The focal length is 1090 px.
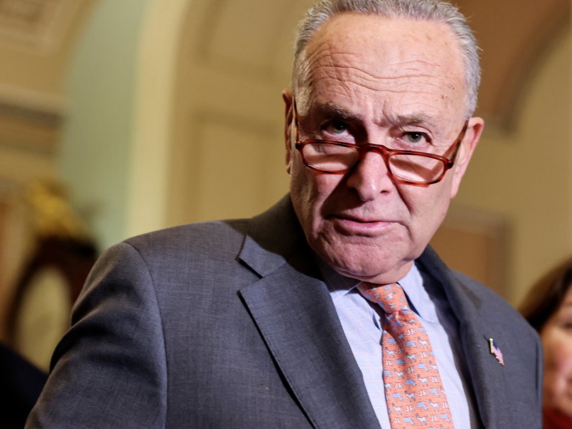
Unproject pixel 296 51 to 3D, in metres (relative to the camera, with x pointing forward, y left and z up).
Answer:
(1.68, -0.02, 0.25)

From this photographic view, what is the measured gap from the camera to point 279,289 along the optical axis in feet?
5.16

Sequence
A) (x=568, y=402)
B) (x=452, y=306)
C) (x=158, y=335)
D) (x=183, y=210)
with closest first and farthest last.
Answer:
1. (x=158, y=335)
2. (x=452, y=306)
3. (x=568, y=402)
4. (x=183, y=210)

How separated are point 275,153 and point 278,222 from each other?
221 inches

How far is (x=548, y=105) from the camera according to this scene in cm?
792

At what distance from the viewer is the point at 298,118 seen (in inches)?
63.2

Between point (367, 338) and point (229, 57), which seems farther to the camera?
point (229, 57)

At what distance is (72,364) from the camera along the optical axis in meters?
1.47

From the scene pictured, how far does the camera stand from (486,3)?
286 inches

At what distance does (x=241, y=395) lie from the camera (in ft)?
4.77

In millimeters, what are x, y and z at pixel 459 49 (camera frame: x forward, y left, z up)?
(1632, -260, 246)

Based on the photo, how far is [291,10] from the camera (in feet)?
23.3

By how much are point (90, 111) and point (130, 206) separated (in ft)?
3.10

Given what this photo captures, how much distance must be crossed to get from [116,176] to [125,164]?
0.13 m

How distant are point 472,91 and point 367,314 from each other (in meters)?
0.38

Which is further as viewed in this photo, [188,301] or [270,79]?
[270,79]

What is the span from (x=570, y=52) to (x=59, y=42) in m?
3.59

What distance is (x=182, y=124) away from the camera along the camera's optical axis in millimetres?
6916

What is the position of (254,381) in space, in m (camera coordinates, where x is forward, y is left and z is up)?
(1.47, 0.04, -0.22)

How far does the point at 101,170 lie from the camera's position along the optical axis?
7322 millimetres

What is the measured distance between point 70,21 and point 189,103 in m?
1.25

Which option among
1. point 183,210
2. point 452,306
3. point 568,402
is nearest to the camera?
point 452,306

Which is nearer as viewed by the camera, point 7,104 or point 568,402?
point 568,402
